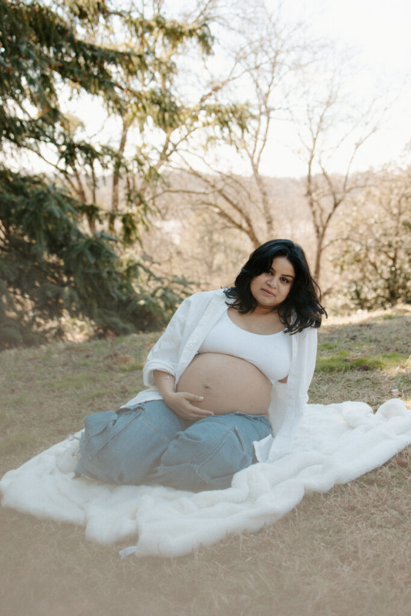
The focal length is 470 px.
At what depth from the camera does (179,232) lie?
16.6 metres

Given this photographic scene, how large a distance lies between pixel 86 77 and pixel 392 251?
7.53 meters

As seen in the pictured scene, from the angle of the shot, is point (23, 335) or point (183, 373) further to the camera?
point (23, 335)

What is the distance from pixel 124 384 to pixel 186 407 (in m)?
1.98

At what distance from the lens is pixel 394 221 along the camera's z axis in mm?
11016

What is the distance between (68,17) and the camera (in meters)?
7.22

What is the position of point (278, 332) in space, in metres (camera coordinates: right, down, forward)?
(0.38, 0.13, 2.39)

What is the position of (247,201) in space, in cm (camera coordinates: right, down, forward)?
(133, -338, 1470)

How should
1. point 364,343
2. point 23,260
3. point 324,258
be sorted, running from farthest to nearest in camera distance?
1. point 324,258
2. point 23,260
3. point 364,343

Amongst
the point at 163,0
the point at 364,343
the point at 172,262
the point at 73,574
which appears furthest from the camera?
the point at 172,262

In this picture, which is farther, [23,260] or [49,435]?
[23,260]

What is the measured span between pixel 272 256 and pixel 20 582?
1694mm

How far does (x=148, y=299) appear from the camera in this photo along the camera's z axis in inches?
283

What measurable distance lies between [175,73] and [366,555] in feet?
28.5

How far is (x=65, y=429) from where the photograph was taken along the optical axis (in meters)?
3.13

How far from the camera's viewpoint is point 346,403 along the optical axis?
3059 mm

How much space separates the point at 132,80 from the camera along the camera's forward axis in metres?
8.68

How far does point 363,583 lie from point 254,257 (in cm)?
147

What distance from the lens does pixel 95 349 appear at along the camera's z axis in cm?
540

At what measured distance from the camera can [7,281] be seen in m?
6.41

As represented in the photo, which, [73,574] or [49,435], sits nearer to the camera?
[73,574]

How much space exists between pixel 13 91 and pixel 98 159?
1500mm

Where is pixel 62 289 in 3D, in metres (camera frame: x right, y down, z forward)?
(-2.03, -0.27, 6.59)
